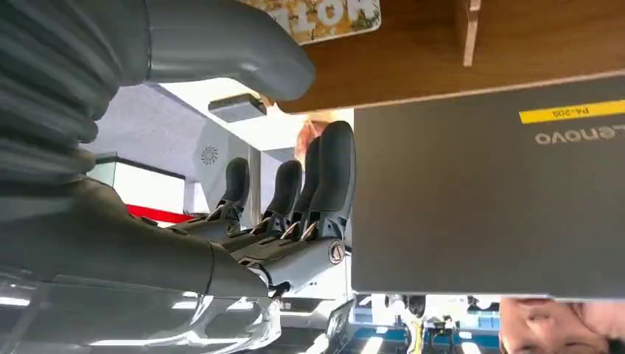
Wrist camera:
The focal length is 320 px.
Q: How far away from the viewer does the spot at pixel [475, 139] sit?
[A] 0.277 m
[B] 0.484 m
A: [A]
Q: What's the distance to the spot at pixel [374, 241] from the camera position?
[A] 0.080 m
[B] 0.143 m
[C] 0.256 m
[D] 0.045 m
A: [C]
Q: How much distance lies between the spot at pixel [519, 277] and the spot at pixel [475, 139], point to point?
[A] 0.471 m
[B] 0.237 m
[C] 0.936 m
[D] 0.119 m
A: [D]
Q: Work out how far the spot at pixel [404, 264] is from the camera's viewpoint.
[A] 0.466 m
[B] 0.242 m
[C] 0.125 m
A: [B]
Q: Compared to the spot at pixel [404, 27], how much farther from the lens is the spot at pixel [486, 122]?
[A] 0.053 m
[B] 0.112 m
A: [B]
